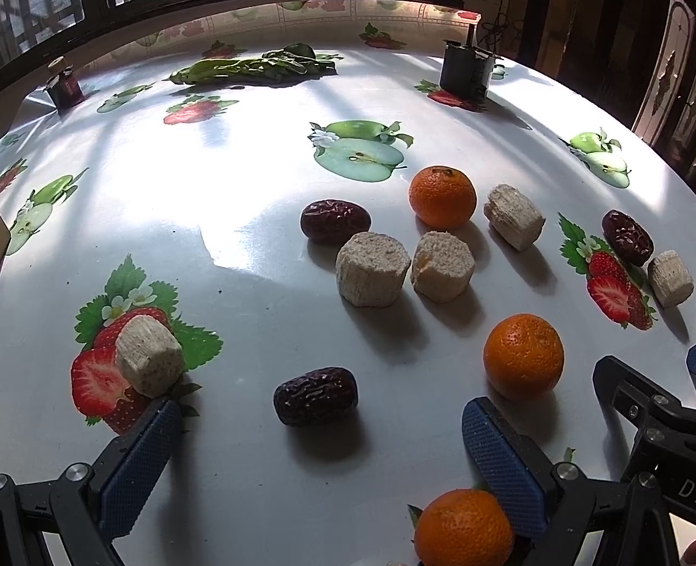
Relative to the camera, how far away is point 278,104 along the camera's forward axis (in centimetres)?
26.4

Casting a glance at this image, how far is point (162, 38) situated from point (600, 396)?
712 millimetres

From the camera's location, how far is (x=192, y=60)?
0.406 metres

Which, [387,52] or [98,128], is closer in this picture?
[98,128]

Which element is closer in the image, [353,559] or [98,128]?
[353,559]

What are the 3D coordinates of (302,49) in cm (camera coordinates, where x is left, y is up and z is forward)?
(4.8, 28.5, 32.9)

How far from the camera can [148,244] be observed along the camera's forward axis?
0.501ft

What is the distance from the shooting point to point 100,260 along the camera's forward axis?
14.5 centimetres

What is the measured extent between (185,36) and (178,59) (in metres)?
0.052

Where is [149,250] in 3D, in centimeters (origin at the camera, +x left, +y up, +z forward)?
(10.2, 1.8, 15.0)

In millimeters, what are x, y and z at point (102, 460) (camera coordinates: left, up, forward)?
(64, -46, 60)

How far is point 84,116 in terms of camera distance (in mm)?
300

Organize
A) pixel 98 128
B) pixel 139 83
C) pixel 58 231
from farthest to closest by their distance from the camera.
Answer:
pixel 139 83, pixel 98 128, pixel 58 231

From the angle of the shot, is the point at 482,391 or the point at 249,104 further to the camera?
the point at 249,104

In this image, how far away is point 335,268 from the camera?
149mm

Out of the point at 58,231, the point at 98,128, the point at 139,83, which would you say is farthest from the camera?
the point at 139,83

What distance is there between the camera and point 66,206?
6.91 inches

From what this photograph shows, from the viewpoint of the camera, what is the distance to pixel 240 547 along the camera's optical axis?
7.7cm

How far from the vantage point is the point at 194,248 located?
0.152 m

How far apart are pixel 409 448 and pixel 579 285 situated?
0.132 meters

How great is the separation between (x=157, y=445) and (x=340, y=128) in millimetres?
234

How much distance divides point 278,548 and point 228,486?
0.027 metres

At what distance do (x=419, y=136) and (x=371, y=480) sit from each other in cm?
23.1
